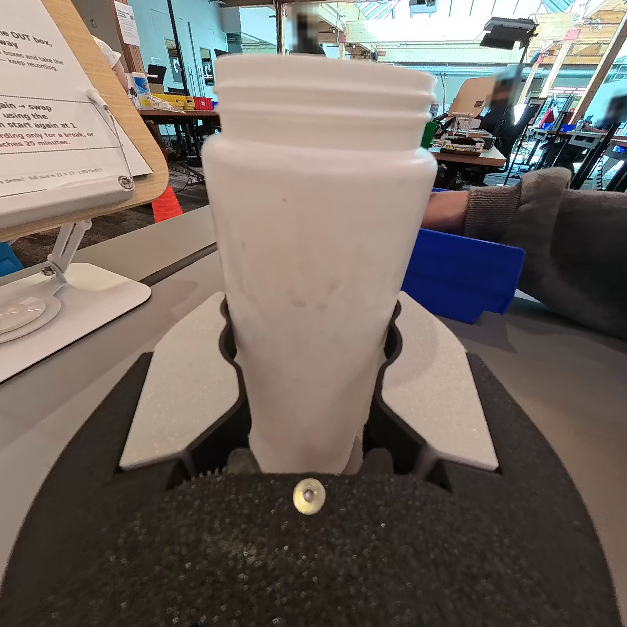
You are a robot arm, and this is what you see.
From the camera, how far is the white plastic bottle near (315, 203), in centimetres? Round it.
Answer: approx. 6 centimetres
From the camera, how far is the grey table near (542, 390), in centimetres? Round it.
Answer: approx. 24 centimetres
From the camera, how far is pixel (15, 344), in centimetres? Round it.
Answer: approx. 25 centimetres
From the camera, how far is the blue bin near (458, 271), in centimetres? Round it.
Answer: approx. 28 centimetres
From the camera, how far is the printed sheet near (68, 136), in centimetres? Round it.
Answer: approx. 22 centimetres
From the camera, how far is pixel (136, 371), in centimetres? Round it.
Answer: approx. 8 centimetres
